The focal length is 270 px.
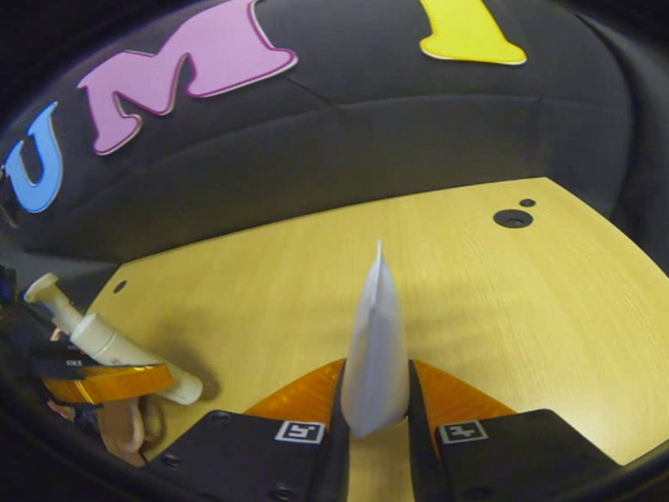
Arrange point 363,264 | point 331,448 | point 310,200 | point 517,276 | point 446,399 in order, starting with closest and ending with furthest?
point 331,448 < point 446,399 < point 517,276 < point 363,264 < point 310,200

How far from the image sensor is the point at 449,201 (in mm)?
369

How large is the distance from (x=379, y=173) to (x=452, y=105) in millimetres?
178

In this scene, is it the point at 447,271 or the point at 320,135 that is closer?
the point at 447,271

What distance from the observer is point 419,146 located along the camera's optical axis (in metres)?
0.361

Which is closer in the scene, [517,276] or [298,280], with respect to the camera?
[517,276]

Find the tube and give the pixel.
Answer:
(376, 352)

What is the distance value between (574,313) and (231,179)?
1.689 feet

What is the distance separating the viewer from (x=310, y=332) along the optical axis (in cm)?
24.9

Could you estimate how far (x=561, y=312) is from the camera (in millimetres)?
163

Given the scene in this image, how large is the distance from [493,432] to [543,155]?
0.508 meters

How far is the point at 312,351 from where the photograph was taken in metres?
0.228

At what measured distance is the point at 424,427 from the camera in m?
0.067

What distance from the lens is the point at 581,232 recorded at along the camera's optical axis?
226 millimetres

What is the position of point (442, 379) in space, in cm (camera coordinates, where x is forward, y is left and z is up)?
(10.3, -5.0, -7.0)

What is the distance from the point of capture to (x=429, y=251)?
28.8cm

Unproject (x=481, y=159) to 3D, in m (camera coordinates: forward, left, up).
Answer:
(0.363, -0.235, 0.183)

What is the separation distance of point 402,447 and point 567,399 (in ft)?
0.448
